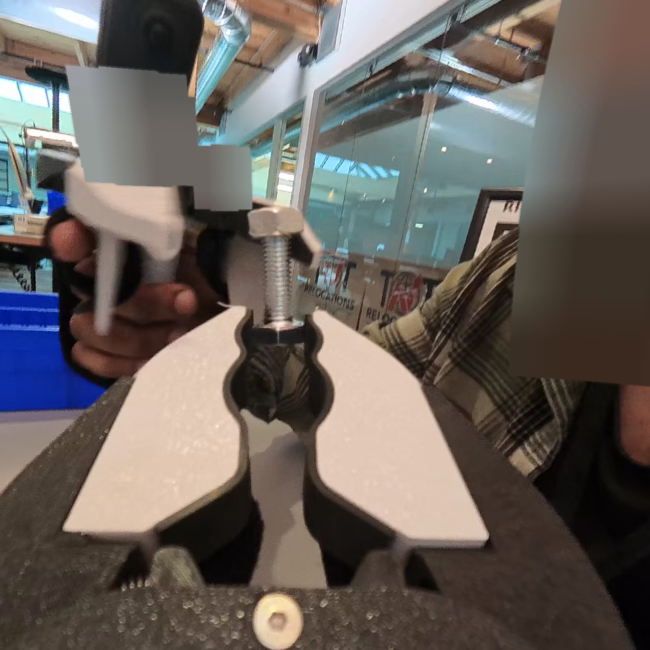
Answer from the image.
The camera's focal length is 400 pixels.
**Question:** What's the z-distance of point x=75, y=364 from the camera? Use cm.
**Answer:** Approximately 20.7 centimetres

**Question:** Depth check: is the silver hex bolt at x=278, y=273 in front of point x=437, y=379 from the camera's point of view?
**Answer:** Yes

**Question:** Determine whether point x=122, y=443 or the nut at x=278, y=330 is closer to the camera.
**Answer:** Point x=122, y=443

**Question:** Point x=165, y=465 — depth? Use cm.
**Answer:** Approximately 6.9 centimetres

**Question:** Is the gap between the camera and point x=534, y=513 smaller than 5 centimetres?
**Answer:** No

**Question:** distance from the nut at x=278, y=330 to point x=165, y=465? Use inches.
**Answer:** Approximately 2.4 inches

